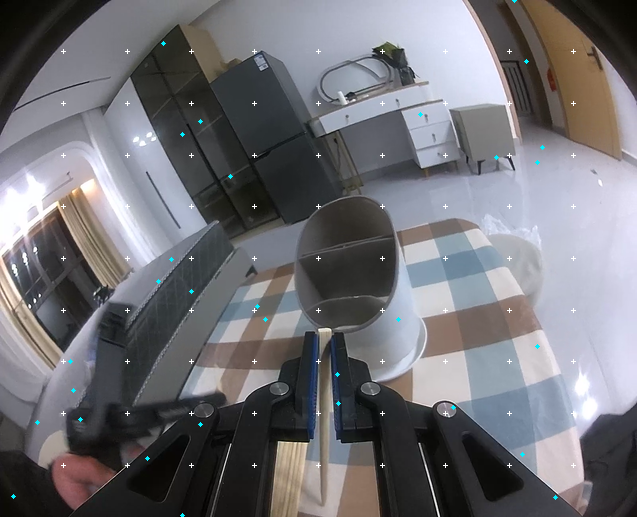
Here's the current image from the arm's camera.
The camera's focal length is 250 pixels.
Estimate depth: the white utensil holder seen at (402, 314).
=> 0.21 meters.
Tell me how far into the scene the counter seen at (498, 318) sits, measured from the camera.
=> 0.24 meters.
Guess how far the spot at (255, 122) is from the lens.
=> 1.47 meters.
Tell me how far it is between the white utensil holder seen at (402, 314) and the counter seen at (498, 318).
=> 0.15 meters.
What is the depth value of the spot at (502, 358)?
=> 0.20 meters.
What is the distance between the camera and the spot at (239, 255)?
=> 1.23 meters.
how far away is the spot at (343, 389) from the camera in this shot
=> 0.08 meters.
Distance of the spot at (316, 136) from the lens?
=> 1.57 meters.
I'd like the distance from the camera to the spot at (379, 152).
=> 2.00 meters.
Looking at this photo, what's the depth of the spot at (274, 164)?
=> 1.67 meters.
